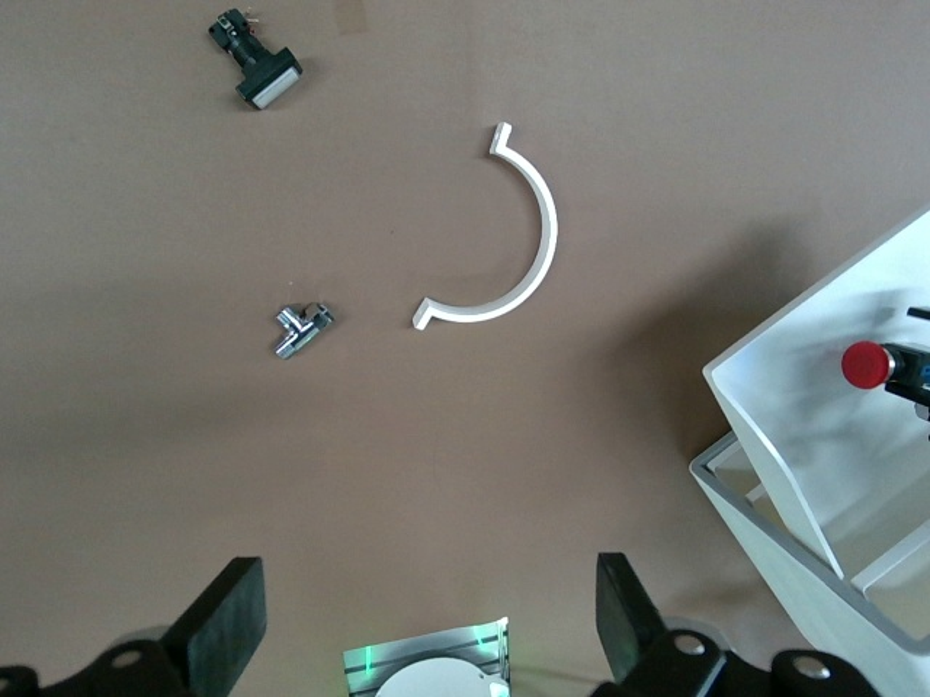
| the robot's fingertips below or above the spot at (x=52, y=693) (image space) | above |
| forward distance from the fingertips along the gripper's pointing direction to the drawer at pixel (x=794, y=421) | 31.1 centimetres |
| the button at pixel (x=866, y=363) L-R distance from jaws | 32.8 centimetres to the right |
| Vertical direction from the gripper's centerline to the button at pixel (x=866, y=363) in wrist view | up |
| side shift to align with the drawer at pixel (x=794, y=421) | 28.6 centimetres to the right |
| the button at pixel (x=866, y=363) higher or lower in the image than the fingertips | higher |
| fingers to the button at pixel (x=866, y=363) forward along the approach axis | 28.8 centimetres |
